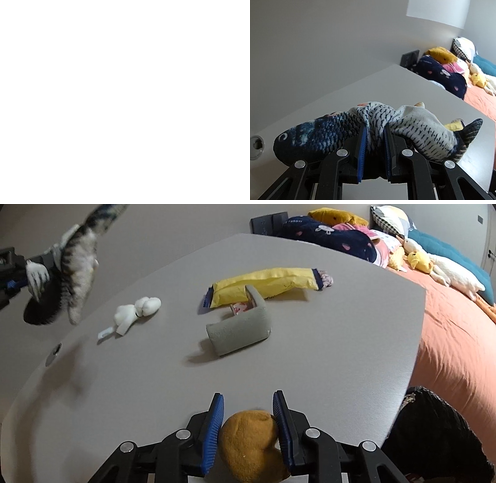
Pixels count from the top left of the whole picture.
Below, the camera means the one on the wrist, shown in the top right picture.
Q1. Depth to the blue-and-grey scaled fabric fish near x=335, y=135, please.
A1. 10.9 centimetres

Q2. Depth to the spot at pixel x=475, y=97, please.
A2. 98.2 centimetres

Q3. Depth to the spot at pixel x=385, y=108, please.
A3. 12.5 centimetres

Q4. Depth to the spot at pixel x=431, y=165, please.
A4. 7.3 centimetres

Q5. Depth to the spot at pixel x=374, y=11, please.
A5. 32.4 centimetres

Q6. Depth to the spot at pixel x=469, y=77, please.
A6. 125.3 centimetres

